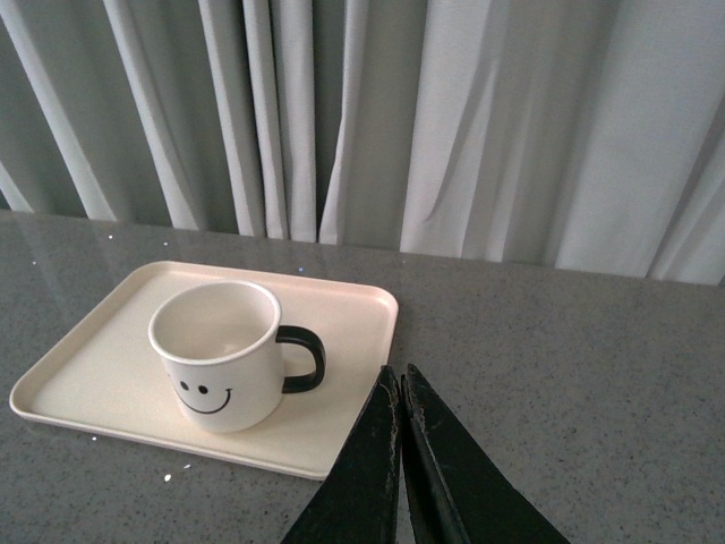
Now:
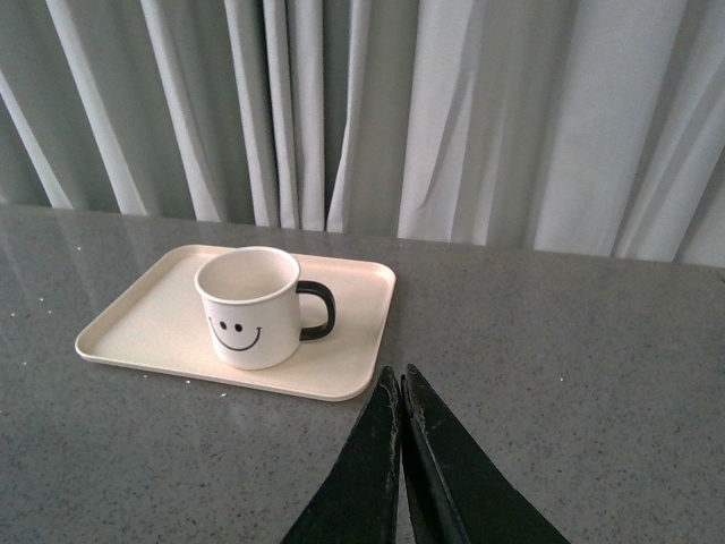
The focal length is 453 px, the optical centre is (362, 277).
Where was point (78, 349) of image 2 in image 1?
[13, 404]
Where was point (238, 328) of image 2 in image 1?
[203, 389]
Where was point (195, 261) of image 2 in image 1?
[166, 280]
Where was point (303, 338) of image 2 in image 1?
[286, 390]
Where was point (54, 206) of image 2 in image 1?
[13, 209]
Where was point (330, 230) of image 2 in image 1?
[323, 242]
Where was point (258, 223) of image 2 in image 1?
[242, 233]
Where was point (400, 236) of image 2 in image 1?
[403, 250]
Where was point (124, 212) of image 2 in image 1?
[90, 217]
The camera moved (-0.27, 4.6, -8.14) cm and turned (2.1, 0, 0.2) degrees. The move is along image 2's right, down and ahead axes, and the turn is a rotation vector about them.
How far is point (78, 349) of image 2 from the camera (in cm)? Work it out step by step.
In image 1: (13, 404)
Lens distortion: small
With the camera's turn undone = (13, 404) rotated by (-2.1, 0, -0.2) degrees = (10, 423)
Parallax in y = 423 - 349 = 74 px
Pixels from centre = 423 - 277 = 146 px
Depth = (focal length · move down - pixels from centre · move ahead) / parallax = (453 · 4.6 - 146 · (-8.14)) / 74 = (2083.8 - (-1188.44)) / 74 = 3272.24 / 74 = 44.2 cm
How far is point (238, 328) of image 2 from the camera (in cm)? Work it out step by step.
In image 1: (203, 389)
Lens distortion: small
With the camera's turn undone = (203, 389) rotated by (-2.1, 0, -0.2) degrees = (202, 407)
Parallax in y = 407 - 328 = 79 px
Pixels from centre = 407 - 277 = 130 px
Depth = (focal length · move down - pixels from centre · move ahead) / parallax = (453 · 4.6 - 130 · (-8.14)) / 79 = (2083.8 - (-1058.2)) / 79 = 3142 / 79 = 39.8 cm
